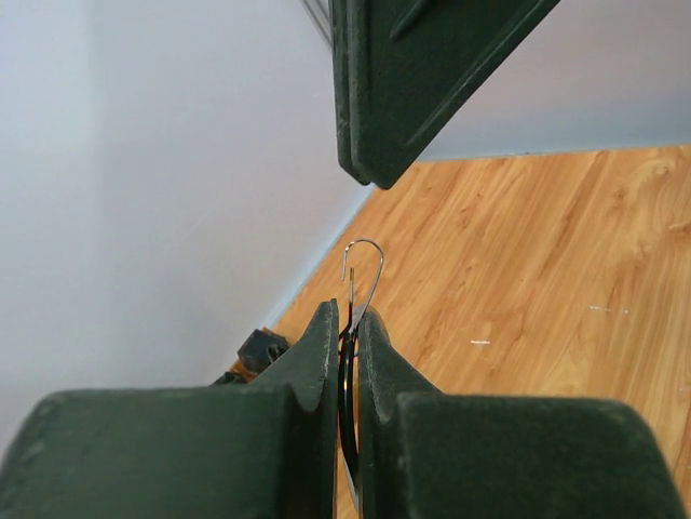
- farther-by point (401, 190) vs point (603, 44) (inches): 11.9
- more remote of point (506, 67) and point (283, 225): point (283, 225)
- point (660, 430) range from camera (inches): 15.3
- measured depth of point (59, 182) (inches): 23.3
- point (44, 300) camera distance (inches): 23.6
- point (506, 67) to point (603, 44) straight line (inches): 5.8
